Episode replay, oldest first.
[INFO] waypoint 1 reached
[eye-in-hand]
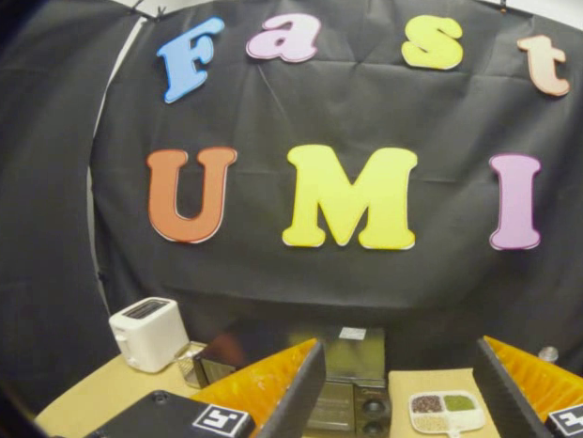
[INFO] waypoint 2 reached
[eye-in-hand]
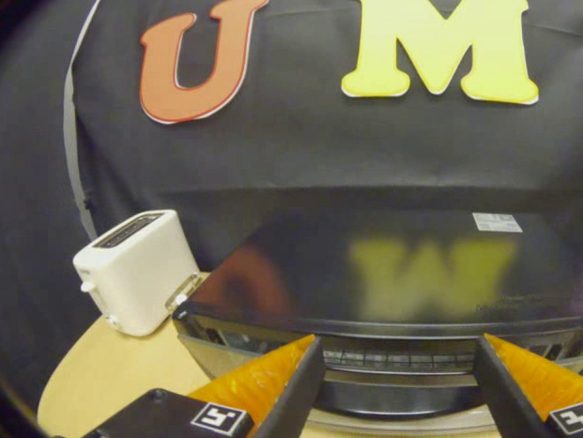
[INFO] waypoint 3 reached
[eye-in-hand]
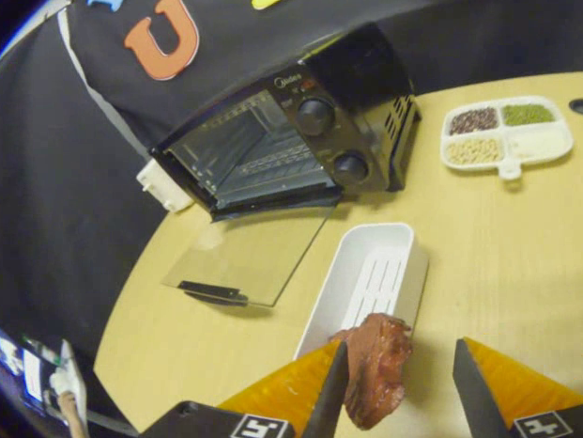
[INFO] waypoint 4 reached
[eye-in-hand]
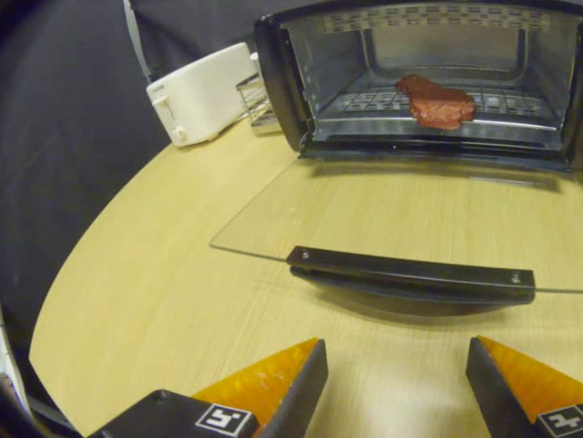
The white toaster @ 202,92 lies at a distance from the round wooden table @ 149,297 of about 385 millimeters.
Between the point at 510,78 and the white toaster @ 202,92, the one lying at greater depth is the white toaster @ 202,92.
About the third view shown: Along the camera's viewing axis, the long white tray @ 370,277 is 256 millimeters out.
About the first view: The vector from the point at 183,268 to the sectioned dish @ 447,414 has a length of 832 millimeters.
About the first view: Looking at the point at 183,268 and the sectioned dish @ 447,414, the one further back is the point at 183,268.
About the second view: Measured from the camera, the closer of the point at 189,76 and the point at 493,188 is the point at 493,188.
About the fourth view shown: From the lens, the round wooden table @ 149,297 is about 271 millimeters away.
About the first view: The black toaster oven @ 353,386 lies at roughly 386 millimeters from the camera.
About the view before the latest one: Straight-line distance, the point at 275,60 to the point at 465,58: 433 millimeters.
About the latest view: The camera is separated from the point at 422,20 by 217 millimeters.
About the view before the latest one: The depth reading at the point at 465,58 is 452 millimeters.
